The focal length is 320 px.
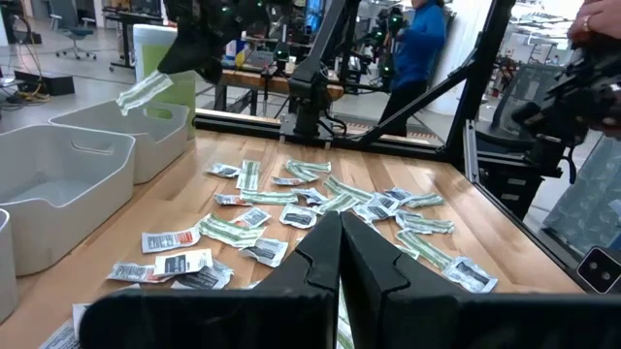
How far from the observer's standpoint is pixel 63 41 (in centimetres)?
453.5

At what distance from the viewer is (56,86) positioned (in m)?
3.461

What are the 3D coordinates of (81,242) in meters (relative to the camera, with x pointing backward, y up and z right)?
(-0.332, -0.070, -0.247)

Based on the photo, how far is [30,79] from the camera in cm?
340.0

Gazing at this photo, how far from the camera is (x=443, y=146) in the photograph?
773 mm

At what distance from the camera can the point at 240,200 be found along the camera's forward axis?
466mm

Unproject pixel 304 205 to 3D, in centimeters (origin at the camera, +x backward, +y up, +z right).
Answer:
(-48.5, -4.3, -1.3)

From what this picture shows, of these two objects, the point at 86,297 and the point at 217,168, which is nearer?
the point at 86,297

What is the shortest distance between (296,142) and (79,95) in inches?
152.87

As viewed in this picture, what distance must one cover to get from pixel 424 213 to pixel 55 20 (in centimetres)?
598.9

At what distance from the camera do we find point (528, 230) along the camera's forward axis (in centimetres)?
50.7

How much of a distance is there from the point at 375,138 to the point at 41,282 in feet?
2.105

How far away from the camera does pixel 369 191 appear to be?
56.1 cm

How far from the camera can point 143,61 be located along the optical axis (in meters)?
0.582

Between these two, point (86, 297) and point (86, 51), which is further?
point (86, 51)

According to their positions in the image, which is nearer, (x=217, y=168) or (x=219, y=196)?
(x=219, y=196)

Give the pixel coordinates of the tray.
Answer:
[154, 136]

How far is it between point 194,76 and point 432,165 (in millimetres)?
565
